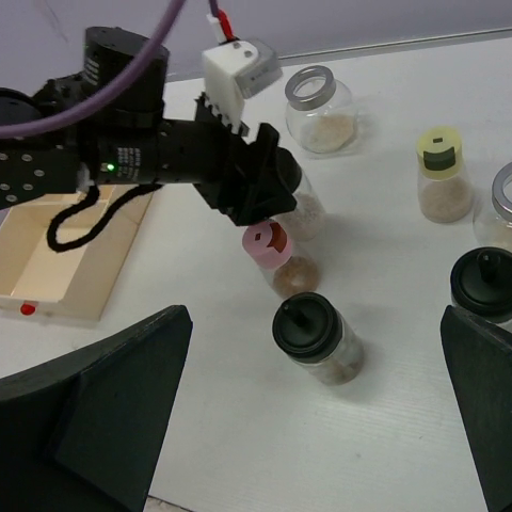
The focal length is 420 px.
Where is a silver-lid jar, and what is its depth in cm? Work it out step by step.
Position in the image: (320, 109)
Edges: (319, 66), (323, 152)
Size in the image = √((323 - 319)² + (152 - 66)²) = 86 px
True size ≈ 11.7 cm
Distance from the camera = focal length × true size / size in the image = 420 × 11.7 / 86 = 57.1 cm
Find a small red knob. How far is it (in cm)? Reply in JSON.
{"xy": [29, 309], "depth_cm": 62.4}
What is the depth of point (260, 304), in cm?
53.4
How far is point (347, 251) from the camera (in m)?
0.531
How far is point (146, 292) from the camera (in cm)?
60.8
